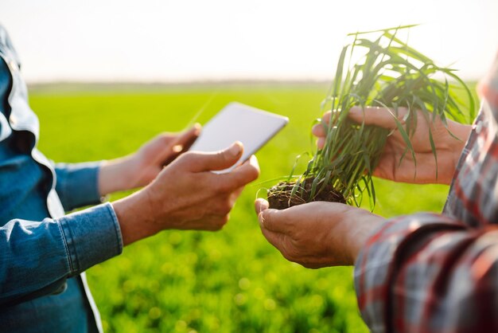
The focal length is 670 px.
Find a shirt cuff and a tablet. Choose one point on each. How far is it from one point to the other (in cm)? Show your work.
Shirt cuff: at (91, 237), depth ≈ 79.1 cm
Tablet: at (239, 130), depth ≈ 100.8 cm
Gap across the image ≈ 22.0 cm
Depth gap = 100.8 - 79.1 = 21.7 cm
Total distance = √(gap across the image² + depth gap²) = √(22.0² + 21.7²) = 30.9 cm
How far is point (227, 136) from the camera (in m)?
1.030
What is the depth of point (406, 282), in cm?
55.6
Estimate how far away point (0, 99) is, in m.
0.813
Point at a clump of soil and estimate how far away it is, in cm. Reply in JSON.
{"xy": [301, 197], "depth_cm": 83.0}
